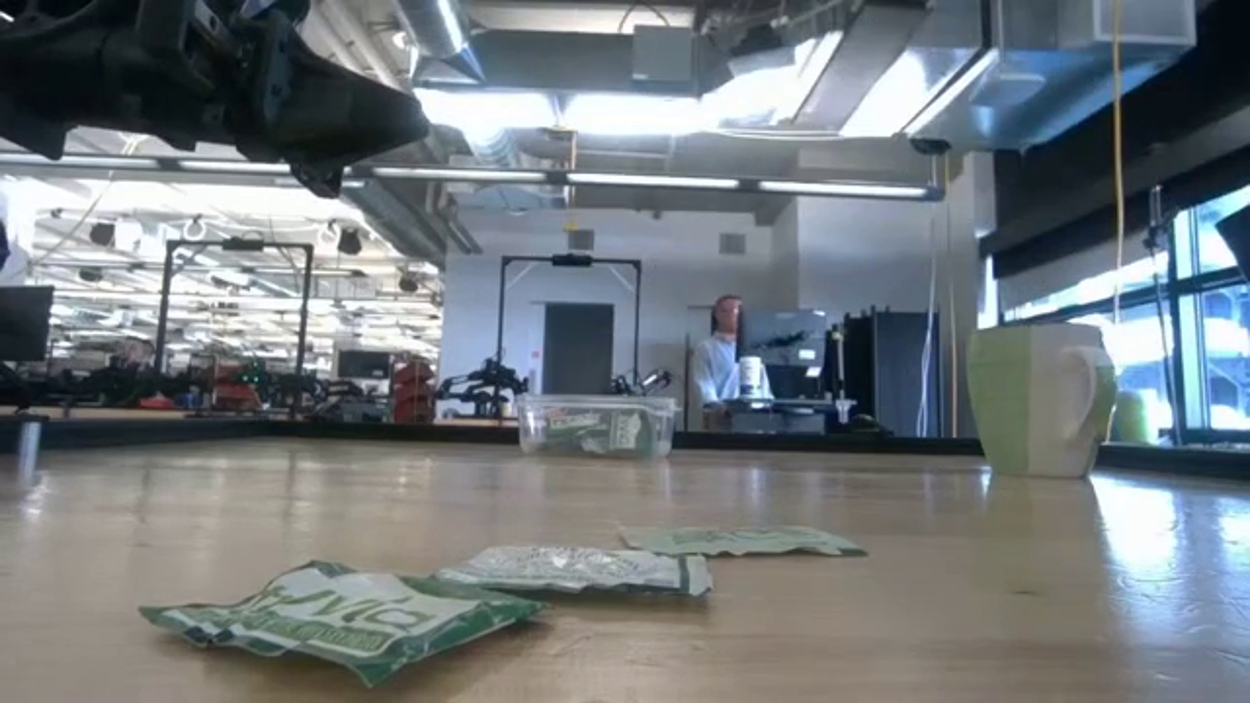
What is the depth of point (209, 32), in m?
0.288
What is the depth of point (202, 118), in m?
0.338
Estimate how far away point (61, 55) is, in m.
0.324
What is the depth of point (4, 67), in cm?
32.4
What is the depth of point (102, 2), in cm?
34.5
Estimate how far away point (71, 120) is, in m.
0.347
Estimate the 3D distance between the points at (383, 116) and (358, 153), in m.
0.042
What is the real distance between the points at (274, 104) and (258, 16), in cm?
7.7
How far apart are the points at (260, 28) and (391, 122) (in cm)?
7.1
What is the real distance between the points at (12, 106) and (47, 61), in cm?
3.2
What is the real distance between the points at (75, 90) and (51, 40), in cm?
2.5
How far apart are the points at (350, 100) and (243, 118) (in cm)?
7.0
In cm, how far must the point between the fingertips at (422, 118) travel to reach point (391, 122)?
2.0
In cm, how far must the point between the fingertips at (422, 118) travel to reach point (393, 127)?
2.1
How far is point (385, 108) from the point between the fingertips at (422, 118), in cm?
2.3
